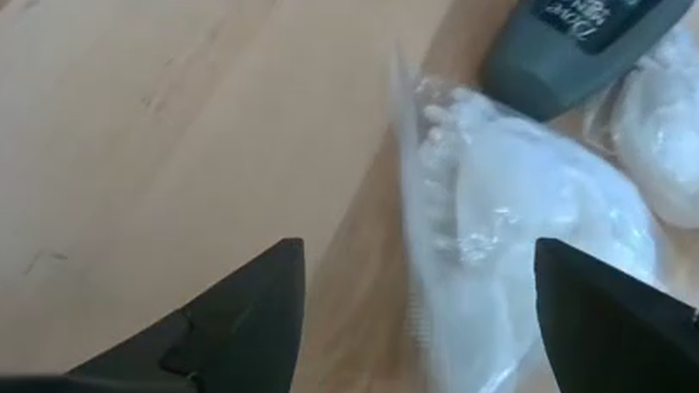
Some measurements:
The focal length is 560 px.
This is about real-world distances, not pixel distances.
The segment joining the spot at pixel (637, 254) and the spot at pixel (336, 13) has a length of 10.3 cm.
As the crow flies, the spot at pixel (579, 373) to the spot at pixel (440, 138) is 7.4 cm.
The distance between the camera and the spot at pixel (579, 373) comes out to 8.7 cm.
The image puts the spot at pixel (336, 13) at a depth of 15.2 cm.
